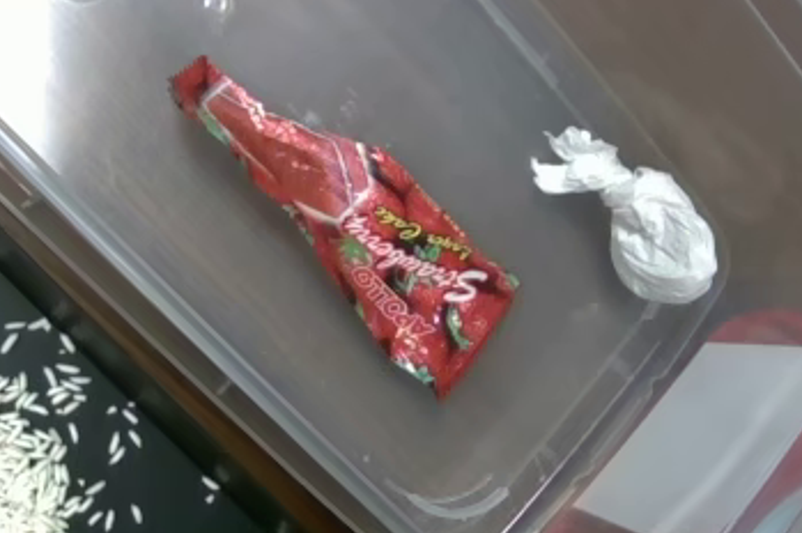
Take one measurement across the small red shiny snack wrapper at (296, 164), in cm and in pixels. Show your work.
True size ≈ 13.4 cm
Endpoints: (194, 64), (481, 346)
Size in pixels = sqrt((481 - 194)^2 + (346 - 64)^2) = 402 px
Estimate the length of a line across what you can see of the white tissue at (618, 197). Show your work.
True size ≈ 7.9 cm
Endpoints: (562, 134), (704, 293)
Size in pixels = sqrt((704 - 562)^2 + (293 - 134)^2) = 213 px
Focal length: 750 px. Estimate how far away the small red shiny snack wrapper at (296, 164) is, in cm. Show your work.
Distance = focal length * true size / size in pixels = 750 * 13.4 / 402 = 25.0 cm
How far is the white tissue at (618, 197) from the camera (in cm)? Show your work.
Distance = focal length * true size / size in pixels = 750 * 7.9 / 213 = 27.8 cm
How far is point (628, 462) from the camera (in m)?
0.256
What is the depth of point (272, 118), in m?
0.246
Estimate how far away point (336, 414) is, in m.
0.260
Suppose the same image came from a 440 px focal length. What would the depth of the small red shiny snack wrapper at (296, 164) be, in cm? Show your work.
Distance = focal length * true size / size in pixels = 440 * 13.4 / 402 = 14.7 cm
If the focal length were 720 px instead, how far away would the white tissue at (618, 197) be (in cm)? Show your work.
Distance = focal length * true size / size in pixels = 720 * 7.9 / 213 = 26.7 cm
